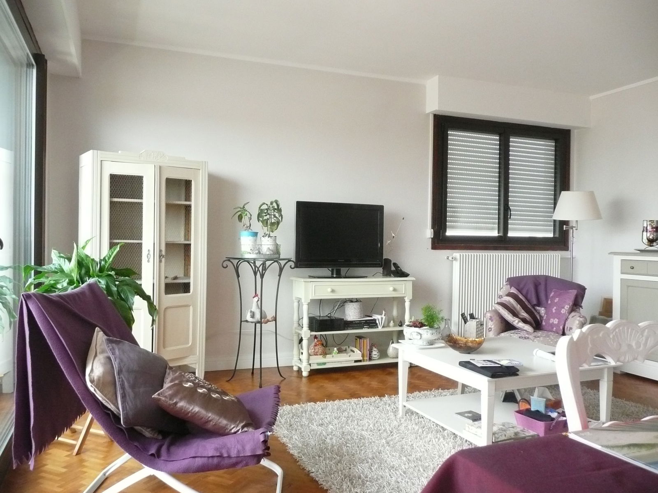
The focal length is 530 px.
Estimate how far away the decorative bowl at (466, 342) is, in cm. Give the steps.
Endpoints: (443, 340), (482, 345)
True span ~ 23.1 cm
Span in pixels = sqrt((482 - 443)**2 + (345 - 340)**2) = 39 px
Depth = focal length * true span / span in pixels = 530 * 23.1 / 39 = 313.9 cm
